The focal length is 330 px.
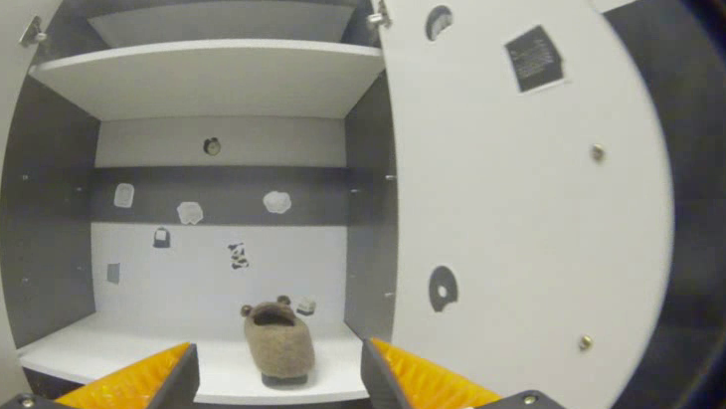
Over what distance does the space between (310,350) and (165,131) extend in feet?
1.687

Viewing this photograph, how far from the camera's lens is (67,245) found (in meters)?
0.354

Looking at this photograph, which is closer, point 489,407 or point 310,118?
point 489,407

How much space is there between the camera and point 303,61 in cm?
38.1

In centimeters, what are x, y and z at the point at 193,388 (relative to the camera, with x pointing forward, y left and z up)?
(10.6, 7.1, -9.7)

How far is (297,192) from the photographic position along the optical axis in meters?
0.589

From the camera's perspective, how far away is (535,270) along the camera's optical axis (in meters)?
0.160

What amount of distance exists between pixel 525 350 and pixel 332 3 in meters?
0.577

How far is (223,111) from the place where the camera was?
1.740ft

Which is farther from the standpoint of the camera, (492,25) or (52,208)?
(52,208)

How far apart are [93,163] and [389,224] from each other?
1.845 ft

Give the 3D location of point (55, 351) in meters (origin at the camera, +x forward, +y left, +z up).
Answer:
(0.230, 0.398, -0.235)

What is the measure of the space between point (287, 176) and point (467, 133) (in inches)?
16.74

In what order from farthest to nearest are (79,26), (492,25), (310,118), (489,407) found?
1. (310,118)
2. (79,26)
3. (492,25)
4. (489,407)

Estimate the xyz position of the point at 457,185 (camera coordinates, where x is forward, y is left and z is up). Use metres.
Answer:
(0.239, -0.074, 0.016)

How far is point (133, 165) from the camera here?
0.486 metres

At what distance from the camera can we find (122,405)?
6.1cm

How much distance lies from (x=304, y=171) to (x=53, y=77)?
1.594ft

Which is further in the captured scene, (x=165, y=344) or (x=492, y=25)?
(x=165, y=344)

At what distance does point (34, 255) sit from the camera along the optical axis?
260 mm

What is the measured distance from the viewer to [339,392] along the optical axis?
0.304m

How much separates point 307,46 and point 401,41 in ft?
0.403

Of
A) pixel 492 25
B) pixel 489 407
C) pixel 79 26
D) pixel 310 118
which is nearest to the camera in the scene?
pixel 489 407
